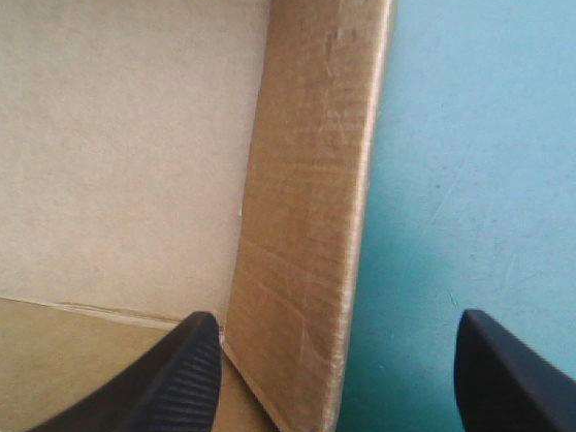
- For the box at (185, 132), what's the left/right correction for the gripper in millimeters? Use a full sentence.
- The left/right gap between the gripper fingers and the box measures 71 mm to the left.
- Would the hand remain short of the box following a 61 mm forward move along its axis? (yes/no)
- yes
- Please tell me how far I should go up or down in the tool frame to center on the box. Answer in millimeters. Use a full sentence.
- To bring the jaws onto the box vertically in the wrist view, the gripper should travel 22 mm up.
